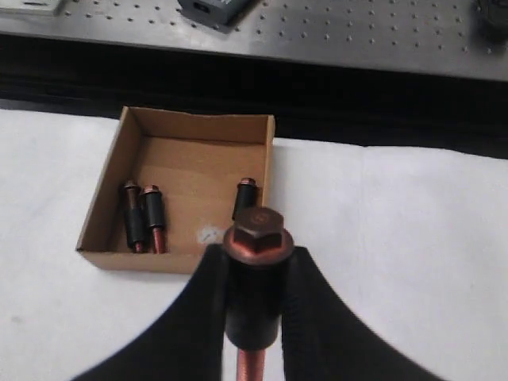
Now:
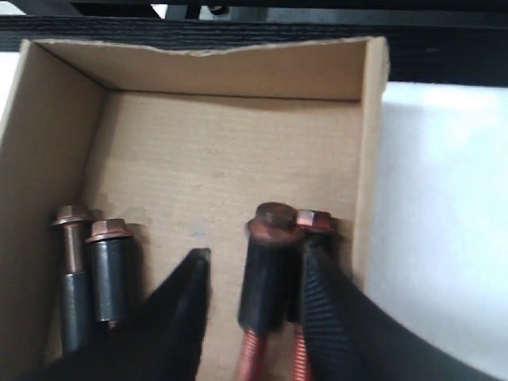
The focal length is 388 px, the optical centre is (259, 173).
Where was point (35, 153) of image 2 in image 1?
[121, 153]
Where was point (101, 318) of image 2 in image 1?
[150, 225]
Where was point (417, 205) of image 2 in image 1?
[286, 182]
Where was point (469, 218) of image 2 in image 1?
[305, 186]
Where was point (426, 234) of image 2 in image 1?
[290, 192]
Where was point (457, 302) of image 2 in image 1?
[301, 215]
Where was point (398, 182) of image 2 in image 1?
[279, 174]
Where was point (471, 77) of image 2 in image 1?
[305, 137]
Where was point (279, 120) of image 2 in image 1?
[229, 150]
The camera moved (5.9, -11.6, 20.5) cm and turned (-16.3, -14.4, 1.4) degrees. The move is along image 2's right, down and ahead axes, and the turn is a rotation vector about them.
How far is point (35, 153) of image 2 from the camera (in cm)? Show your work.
In image 1: (121, 153)
Lens distortion: small
With the camera's turn undone = (121, 153) rotated by (16.3, 14.4, -1.4) degrees = (218, 44)
Parallax in x = 218 - 35 = 183 px
Pixels from centre = 218 - 259 = -41 px
Depth = (focal length × move right - pixels from centre × move ahead) / parallax = (388 × 5.9 - (-41) × 20.5) / 183 = (2289.2 - (-840.5)) / 183 = 3129.7 / 183 = 17.1 cm
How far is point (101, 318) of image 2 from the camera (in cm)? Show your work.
In image 1: (150, 225)
Lens distortion: small
With the camera's turn undone = (150, 225) rotated by (16.3, 14.4, -1.4) degrees = (251, 115)
Parallax in y = 115 - 318 = -203 px
Pixels from centre = 115 - 173 = -58 px
Depth = (focal length × move down - pixels from centre × move ahead) / parallax = (388 × (-11.6) - (-58) × 20.5) / (-203) = (-4500.8 - (-1189)) / (-203) = -3311.8 / (-203) = 16.3 cm
